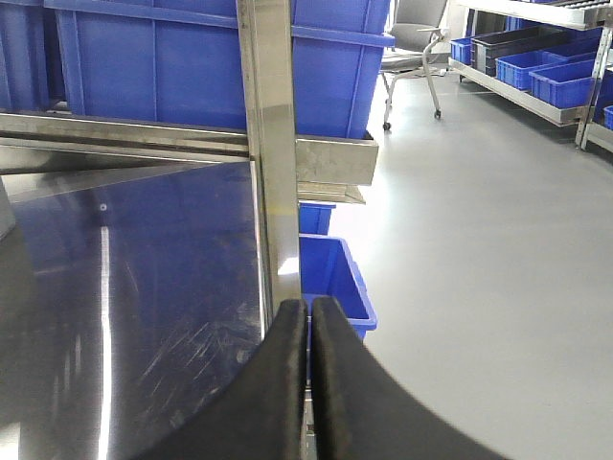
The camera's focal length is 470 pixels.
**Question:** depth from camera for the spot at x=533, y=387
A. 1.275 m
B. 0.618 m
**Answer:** A. 1.275 m

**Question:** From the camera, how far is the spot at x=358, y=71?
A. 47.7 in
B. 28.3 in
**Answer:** B. 28.3 in

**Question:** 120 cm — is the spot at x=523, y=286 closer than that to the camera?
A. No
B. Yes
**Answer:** A. No

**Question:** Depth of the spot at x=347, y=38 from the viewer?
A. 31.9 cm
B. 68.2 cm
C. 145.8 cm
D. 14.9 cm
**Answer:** B. 68.2 cm

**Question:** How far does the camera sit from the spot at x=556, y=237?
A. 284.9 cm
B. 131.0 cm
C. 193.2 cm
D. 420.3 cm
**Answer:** C. 193.2 cm

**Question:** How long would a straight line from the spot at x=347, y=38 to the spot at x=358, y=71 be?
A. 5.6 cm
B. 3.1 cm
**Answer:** A. 5.6 cm

